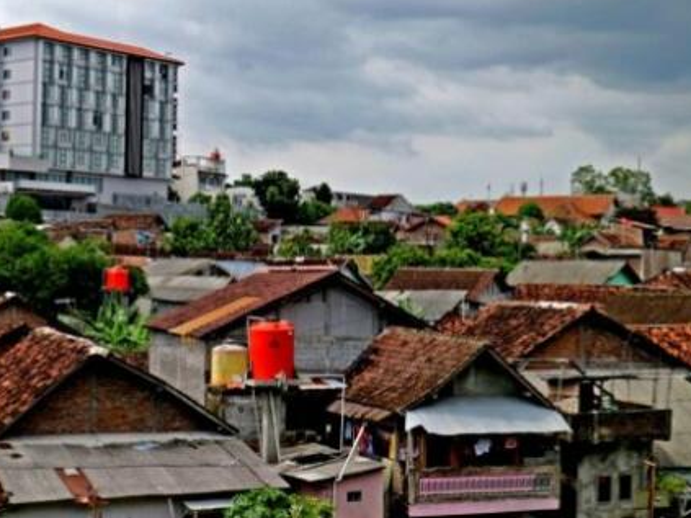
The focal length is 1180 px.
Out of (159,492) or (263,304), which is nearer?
(159,492)

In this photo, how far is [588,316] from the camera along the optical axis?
1197 inches

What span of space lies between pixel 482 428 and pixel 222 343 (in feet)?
21.4

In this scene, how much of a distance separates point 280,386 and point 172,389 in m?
2.21

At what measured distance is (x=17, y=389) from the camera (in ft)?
67.9

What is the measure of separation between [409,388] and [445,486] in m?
2.02

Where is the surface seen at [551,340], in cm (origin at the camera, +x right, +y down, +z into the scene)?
(518, 206, 2986)

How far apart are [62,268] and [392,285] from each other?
631 inches

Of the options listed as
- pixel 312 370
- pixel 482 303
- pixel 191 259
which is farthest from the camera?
pixel 191 259

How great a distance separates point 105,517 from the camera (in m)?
17.8

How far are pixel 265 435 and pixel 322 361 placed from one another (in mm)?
5121

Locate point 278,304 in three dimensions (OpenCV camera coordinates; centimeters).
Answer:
(-148, 101, 2608)

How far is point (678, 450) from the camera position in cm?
2542

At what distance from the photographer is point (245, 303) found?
27.0 m

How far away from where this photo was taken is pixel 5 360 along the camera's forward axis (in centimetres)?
2306

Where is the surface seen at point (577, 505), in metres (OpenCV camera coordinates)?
(4.60, 4.90, 23.57)

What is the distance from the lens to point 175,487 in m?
18.2

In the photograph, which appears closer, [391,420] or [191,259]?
[391,420]

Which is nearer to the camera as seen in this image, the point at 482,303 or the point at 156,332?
the point at 156,332

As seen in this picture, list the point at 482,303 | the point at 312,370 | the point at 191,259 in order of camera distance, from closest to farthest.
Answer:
the point at 312,370
the point at 482,303
the point at 191,259

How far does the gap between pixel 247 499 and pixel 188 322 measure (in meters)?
11.4

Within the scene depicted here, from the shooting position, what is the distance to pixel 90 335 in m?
40.3

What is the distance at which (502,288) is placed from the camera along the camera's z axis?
56250 mm
